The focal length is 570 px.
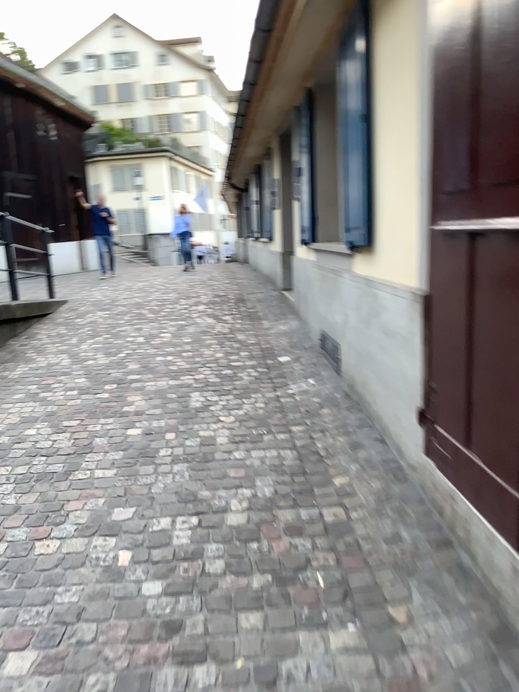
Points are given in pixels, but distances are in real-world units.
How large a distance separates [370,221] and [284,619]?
198 centimetres

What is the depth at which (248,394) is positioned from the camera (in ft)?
13.1

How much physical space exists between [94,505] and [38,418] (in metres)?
1.31

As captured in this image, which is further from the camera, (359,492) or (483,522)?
(359,492)

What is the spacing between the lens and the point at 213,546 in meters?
2.28

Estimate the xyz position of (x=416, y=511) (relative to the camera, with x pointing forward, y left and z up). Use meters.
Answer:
(2.39, -0.66, -0.72)

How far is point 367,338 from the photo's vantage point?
10.5ft

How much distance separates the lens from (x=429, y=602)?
188 cm

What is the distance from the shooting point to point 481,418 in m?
1.88

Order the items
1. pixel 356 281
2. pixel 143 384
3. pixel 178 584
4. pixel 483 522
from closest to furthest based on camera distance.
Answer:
1. pixel 483 522
2. pixel 178 584
3. pixel 356 281
4. pixel 143 384

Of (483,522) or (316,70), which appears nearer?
(483,522)

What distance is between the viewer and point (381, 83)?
8.93ft

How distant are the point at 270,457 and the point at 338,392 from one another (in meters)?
1.05

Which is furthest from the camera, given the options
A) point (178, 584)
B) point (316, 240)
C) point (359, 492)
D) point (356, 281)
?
point (316, 240)

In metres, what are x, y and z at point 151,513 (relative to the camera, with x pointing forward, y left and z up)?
(2.53, 0.47, -0.77)

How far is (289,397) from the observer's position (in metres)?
3.90

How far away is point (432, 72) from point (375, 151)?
0.82 metres

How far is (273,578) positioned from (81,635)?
0.67m

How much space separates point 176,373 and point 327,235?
1.59 meters

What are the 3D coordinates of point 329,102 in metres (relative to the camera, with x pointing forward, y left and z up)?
(4.30, -0.54, 1.77)

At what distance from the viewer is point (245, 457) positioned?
3.04 meters

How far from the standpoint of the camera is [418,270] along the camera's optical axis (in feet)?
7.83
